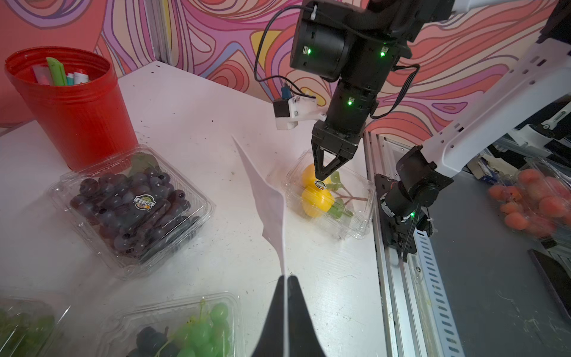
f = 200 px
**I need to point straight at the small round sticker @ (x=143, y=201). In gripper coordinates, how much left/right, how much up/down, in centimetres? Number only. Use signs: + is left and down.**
(19.4, 6.4)

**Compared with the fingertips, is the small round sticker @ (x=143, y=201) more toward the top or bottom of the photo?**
Top.

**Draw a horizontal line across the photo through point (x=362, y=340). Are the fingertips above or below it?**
Above.

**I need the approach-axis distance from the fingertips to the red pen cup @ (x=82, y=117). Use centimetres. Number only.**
22.0

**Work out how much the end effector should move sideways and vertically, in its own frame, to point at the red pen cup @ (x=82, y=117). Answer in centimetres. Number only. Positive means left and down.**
(28.5, -3.0)

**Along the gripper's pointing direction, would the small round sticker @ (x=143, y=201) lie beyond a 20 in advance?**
No.

